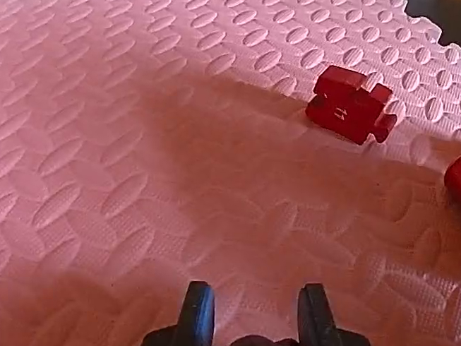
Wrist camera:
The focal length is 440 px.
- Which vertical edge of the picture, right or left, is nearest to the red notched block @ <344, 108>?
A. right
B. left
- A.
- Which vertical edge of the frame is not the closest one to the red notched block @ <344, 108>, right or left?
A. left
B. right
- A.
